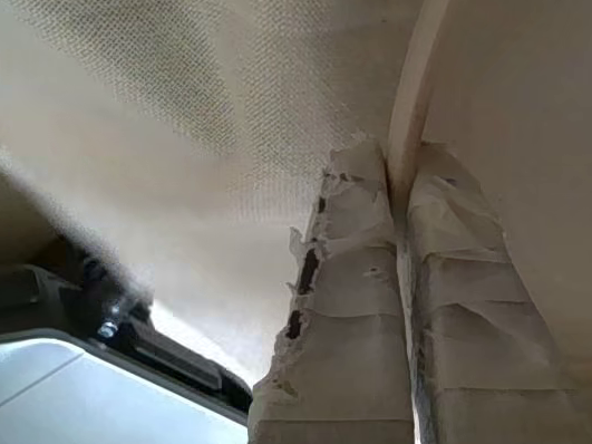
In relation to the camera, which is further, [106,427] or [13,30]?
[106,427]

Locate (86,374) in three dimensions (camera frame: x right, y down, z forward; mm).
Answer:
(-126, 92, 449)

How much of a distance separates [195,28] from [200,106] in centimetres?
1.8

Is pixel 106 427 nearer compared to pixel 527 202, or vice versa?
pixel 527 202

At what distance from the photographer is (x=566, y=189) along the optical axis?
174 mm

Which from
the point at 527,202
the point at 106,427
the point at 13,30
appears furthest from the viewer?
the point at 106,427

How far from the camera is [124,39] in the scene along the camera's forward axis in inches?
5.68

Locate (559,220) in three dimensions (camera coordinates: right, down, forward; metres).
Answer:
(0.065, -0.001, 0.176)

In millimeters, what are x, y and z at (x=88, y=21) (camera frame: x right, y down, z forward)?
(-40, -39, 142)

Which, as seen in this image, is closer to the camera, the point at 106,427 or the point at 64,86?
the point at 64,86

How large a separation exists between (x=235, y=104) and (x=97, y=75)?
2.9 cm

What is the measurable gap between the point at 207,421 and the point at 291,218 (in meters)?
0.371

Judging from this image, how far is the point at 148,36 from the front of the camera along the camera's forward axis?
143mm

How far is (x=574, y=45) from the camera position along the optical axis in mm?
156

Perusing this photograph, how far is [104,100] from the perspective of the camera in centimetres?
16.0

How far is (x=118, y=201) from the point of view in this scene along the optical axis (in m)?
0.202

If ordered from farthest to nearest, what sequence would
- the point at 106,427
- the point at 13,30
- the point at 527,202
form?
the point at 106,427 → the point at 527,202 → the point at 13,30

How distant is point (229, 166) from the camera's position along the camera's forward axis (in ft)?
0.543

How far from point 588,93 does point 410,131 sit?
6.4 centimetres

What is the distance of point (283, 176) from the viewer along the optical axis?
0.539ft

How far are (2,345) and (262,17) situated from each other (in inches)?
13.32

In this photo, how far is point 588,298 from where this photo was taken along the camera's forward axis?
0.612 feet
